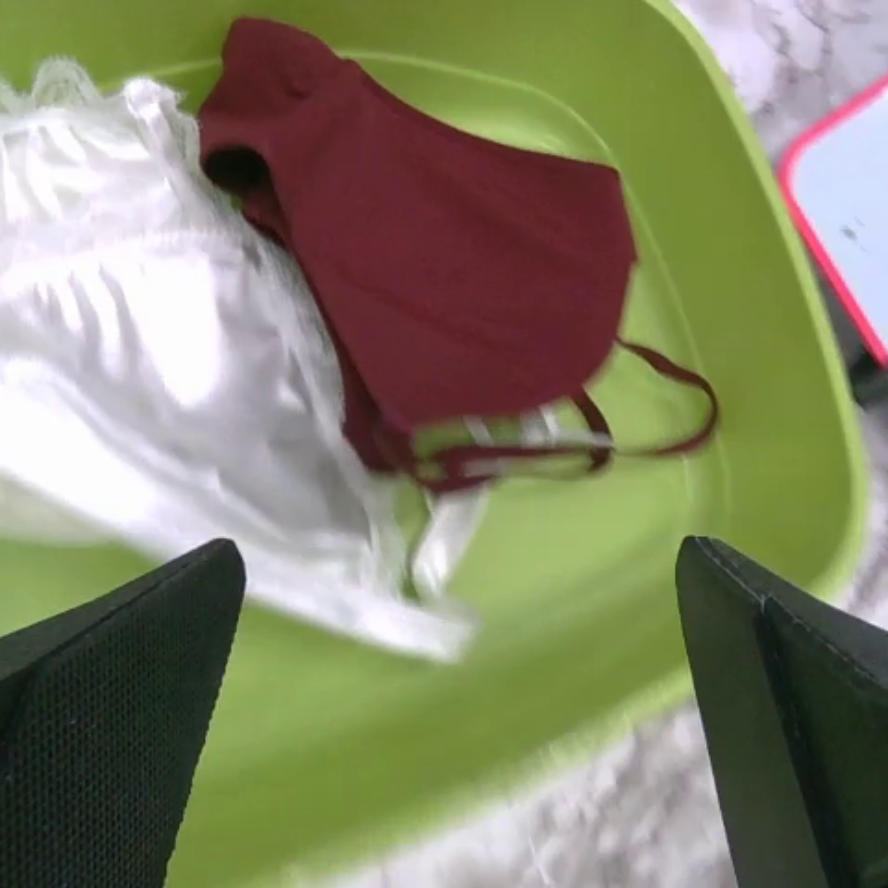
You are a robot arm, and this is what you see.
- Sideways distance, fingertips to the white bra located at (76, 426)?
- It comes to 10.3 centimetres left.
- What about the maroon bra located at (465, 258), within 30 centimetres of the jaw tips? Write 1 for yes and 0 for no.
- 1
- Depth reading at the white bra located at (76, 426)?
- Around 21.1 centimetres.
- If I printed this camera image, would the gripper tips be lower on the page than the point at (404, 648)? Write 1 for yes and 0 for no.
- 0.
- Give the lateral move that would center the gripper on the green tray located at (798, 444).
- That's 13.6 centimetres right.
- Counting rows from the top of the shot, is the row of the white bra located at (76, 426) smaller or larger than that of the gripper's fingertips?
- The row number is smaller for the white bra located at (76, 426).
